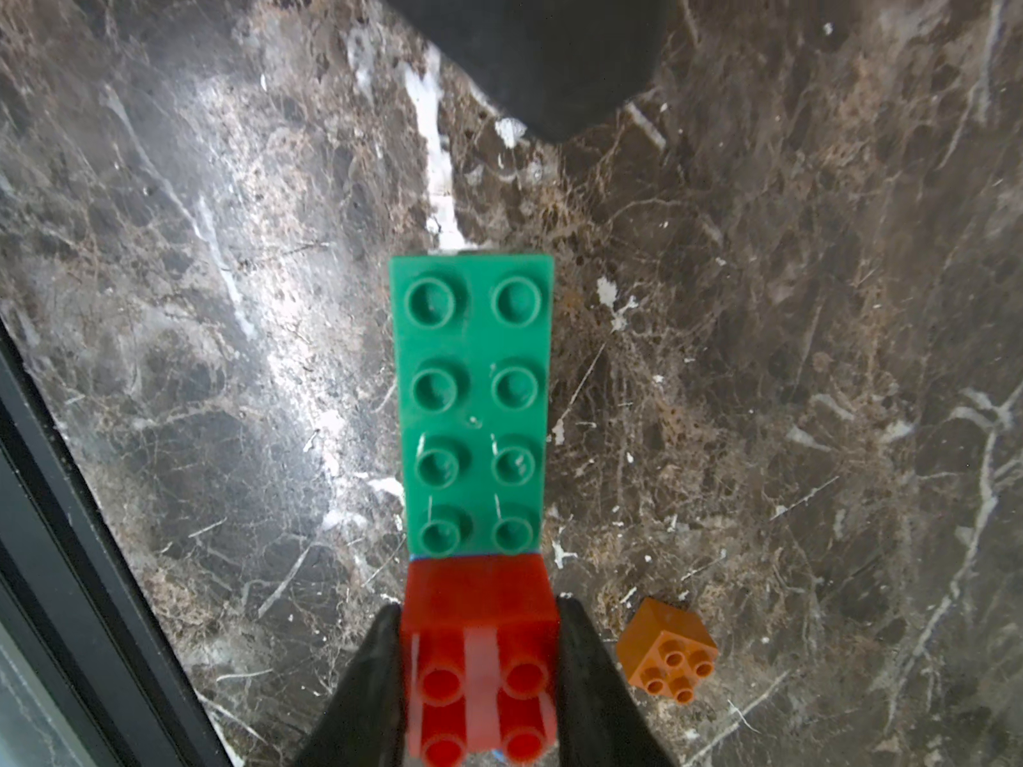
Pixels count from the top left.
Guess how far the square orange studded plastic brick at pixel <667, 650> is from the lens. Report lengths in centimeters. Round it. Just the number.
19

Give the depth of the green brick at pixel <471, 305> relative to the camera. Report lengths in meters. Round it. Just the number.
0.08

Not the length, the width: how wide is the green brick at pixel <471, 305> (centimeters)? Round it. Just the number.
3

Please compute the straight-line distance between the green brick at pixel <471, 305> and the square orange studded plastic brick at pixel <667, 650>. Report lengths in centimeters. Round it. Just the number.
19

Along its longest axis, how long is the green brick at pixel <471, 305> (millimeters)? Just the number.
61

